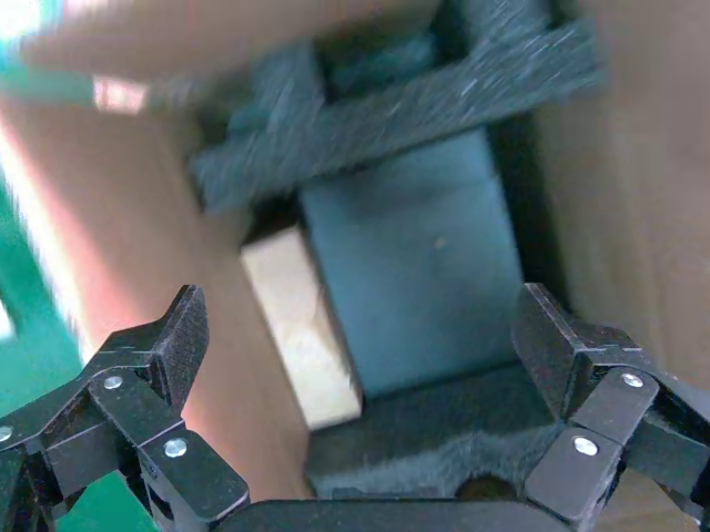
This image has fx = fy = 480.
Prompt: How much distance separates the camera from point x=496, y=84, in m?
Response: Approximately 0.263m.

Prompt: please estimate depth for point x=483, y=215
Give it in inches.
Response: 15.4in or so.

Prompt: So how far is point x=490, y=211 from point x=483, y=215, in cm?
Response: Around 0.7cm, point to point.

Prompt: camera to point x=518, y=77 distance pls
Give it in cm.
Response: That's 26.2cm.

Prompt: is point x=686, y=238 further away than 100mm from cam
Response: Yes

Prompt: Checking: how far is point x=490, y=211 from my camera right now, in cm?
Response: 39.0cm.

